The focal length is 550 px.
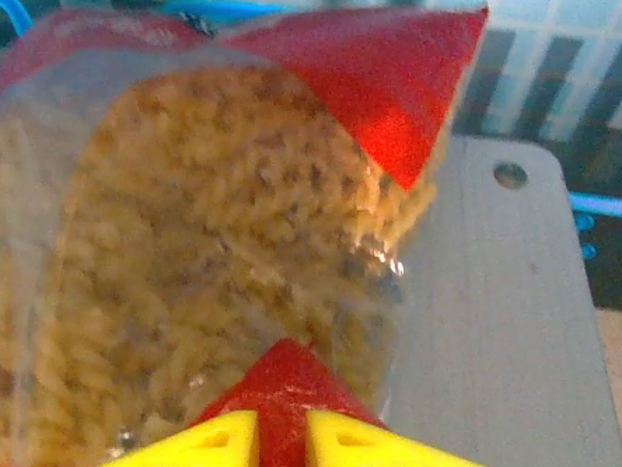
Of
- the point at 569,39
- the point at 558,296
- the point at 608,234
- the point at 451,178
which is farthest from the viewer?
the point at 608,234

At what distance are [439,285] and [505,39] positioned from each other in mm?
256

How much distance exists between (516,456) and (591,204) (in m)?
0.385

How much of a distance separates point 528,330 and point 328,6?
27.4 cm

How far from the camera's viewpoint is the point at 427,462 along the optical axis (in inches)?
2.83

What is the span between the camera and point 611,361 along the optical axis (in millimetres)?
552

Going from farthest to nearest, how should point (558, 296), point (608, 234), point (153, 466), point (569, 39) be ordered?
point (608, 234)
point (569, 39)
point (558, 296)
point (153, 466)

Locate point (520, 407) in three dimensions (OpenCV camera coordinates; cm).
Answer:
(5.8, 4.8, 15.6)

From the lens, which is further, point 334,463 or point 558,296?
point 558,296

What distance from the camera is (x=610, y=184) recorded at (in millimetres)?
457

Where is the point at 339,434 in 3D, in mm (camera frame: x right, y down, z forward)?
(4, 29, 80)

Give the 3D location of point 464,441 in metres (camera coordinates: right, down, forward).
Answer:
(0.041, 0.056, 0.150)

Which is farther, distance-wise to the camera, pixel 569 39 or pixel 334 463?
pixel 569 39

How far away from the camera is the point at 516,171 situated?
211 millimetres

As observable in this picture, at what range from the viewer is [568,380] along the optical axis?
161 millimetres

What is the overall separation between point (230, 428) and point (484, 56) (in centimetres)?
36.2

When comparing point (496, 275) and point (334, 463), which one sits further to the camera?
point (496, 275)

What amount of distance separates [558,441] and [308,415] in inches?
3.77

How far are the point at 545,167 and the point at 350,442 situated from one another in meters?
0.167

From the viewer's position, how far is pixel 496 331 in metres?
0.170

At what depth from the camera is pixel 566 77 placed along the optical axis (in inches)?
15.27

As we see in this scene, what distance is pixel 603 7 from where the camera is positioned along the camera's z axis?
34.7cm

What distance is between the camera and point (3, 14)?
15.85 inches
